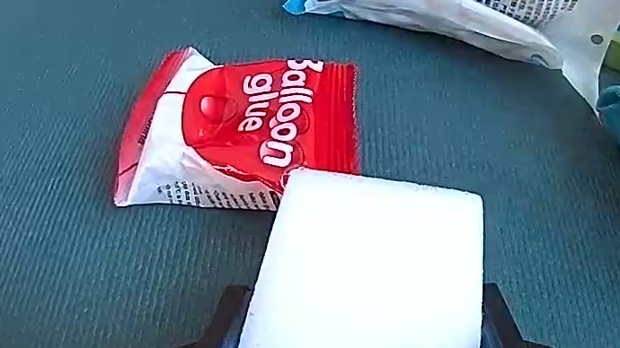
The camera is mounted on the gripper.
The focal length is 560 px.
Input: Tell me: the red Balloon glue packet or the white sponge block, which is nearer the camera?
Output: white sponge block
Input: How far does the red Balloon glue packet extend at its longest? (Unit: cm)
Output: 6.9
